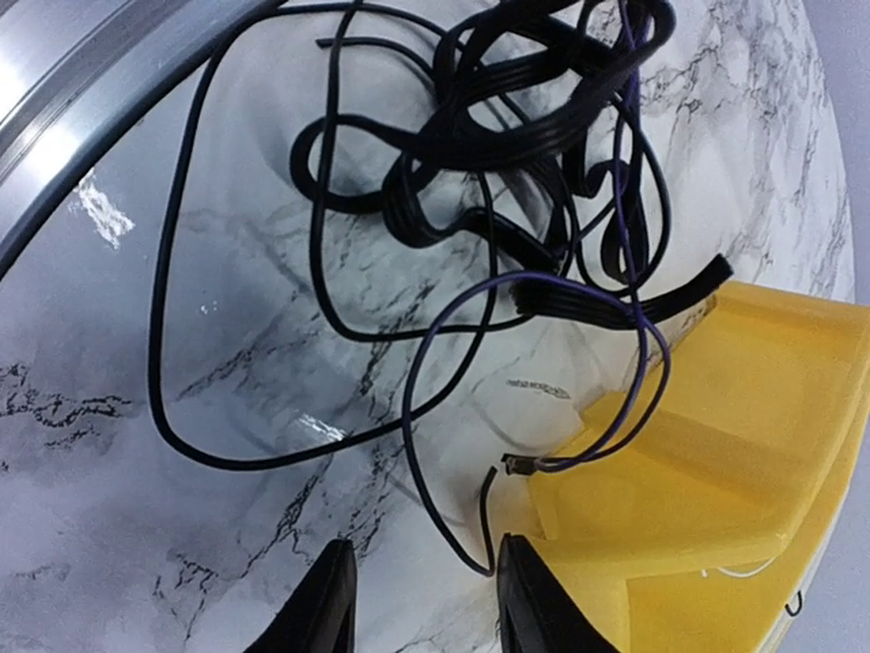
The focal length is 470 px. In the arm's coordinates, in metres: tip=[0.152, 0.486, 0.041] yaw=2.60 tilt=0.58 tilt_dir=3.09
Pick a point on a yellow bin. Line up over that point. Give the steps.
Yellow bin: at (717, 486)
Where the gripper would land: (378, 507)
Gap right in the picture ≈ 0.066 m
Gap up in the picture ≈ 0.009 m
Picture right, in the arm's axes = (cos(yaw), sin(yaw)) = (cos(2.60), sin(2.60)) = (-0.857, 0.516)
Picture up, in the arm's axes = (-sin(yaw), cos(yaw)) = (-0.516, -0.857)
Move = gap right * picture right + gap up * picture up = 0.066 * (-0.857, 0.516) + 0.009 * (-0.516, -0.857) = (-0.061, 0.026) m
Target = tip + move = (0.152, 0.486) + (-0.061, 0.026) = (0.091, 0.512) m
Length of the move = sqrt((-0.061)^2 + 0.026^2) = 0.066 m
Lined up to begin with (within 0.02 m)? 0.066 >= 0.02, so no
